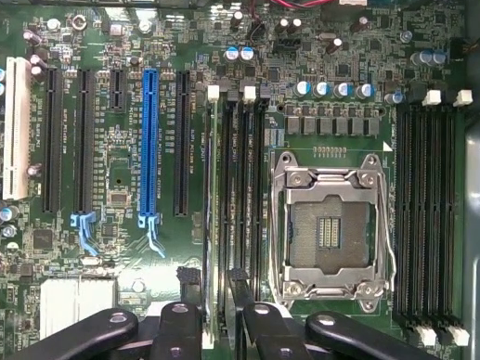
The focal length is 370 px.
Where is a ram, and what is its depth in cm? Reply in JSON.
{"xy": [212, 186], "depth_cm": 23.4}
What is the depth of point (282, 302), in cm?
23.5
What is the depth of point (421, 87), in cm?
22.8
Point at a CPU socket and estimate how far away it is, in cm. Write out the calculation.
Location: (327, 227)
Opposite edges: (330, 298), (334, 168)
Span in pixels = √((334 - 330)² + (298 - 168)²) = 130 px
True span ≈ 8.4 cm
Depth = focal length · true span / span in pixels = 370 · 8.4 / 130 = 23.9 cm
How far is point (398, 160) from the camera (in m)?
0.239
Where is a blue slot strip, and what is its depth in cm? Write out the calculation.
Location: (148, 145)
Opposite edges: (147, 217), (151, 68)
Span in pixels = √((151 - 147)² + (217 - 68)²) = 149 px
True span ≈ 9.2 cm
Depth = focal length · true span / span in pixels = 370 · 9.2 / 149 = 22.8 cm
